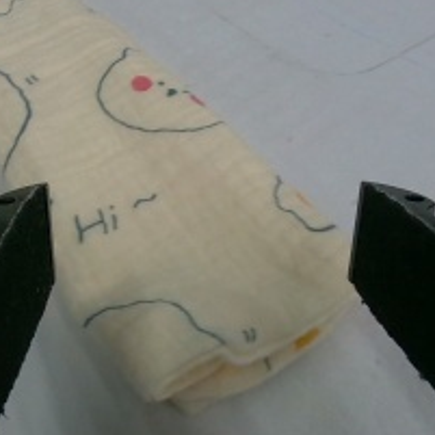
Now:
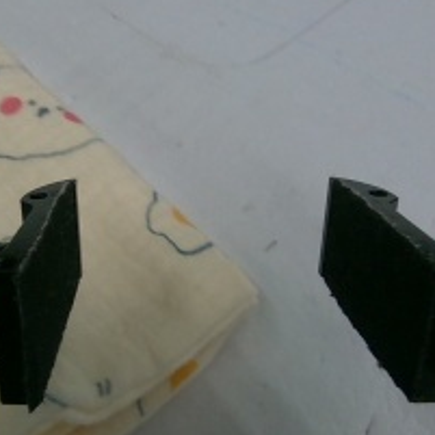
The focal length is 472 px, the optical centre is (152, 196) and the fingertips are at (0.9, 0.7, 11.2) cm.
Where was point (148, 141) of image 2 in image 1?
[262, 132]
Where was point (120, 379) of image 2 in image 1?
[263, 331]
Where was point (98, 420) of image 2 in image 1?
[243, 363]
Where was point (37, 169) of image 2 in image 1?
[169, 142]
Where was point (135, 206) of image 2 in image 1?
[263, 184]
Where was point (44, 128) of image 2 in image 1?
[173, 107]
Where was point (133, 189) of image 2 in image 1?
[260, 169]
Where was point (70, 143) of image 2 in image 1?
[198, 123]
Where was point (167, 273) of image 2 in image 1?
[297, 246]
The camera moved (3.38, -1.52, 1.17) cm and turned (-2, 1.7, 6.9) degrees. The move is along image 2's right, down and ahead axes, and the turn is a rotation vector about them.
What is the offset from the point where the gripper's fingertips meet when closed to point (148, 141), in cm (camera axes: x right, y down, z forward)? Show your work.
In image 1: (262, 132)
Lens distortion: small
Without the rotation = (262, 132) rotated by (2, -1.7, -6.9) degrees = (239, 104)
Shift in x = 239 − 148 = 91 px
Pixels from centre = 239 − 152 = 87 px
Depth = (focal length × move right − pixels from centre × move ahead) ÷ shift = (472 × 3.38 − 87 × 1.17) ÷ 91 = (1595.36 − 101.79) ÷ 91 = 1493.57 ÷ 91 = 16.4 cm
Right of the camera = (x − centre x) × depth ÷ focal length = (148 − 152) × 16.4 ÷ 472 = -0.1 cm
Down from the camera = (y − centre y) × depth ÷ focal length = (141 − 196) × 16.4 ÷ 472 = -1.9 cm
Offset = (right, down, depth) − fingertips = (-0.1, -1.9, 16.4) − (0.9, 0.7, 11.2) = (-1.0, -2.6, 5.2) cm
Would closing now pinch that exact spot? no
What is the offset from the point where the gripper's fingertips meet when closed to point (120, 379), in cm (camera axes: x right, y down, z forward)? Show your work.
In image 1: (263, 331)
Lens distortion: small
Without the rotation = (263, 331) rotated by (2, -1.7, -6.9) degrees = (262, 299)
Shift in x = 262 − 120 = 142 px
Pixels from centre = 262 − 152 = 110 px
Depth = (focal length × move right − pixels from centre × move ahead) ÷ shift = (472 × 3.38 − 110 × 1.17) ÷ 142 = (1595.36 − 128.7) ÷ 142 = 1466.66 ÷ 142 = 10.3 cm
Right of the camera = (x − centre x) × depth ÷ focal length = (120 − 152) × 10.3 ÷ 472 = -0.7 cm
Down from the camera = (y − centre y) × depth ÷ focal length = (379 − 196) × 10.3 ÷ 472 = 4.0 cm
Offset = (right, down, depth) − fingertips = (-0.7, 4.0, 10.3) − (0.9, 0.7, 11.2) = (-1.6, 3.3, -0.9) cm
Would closing now pinch that exact spot? no
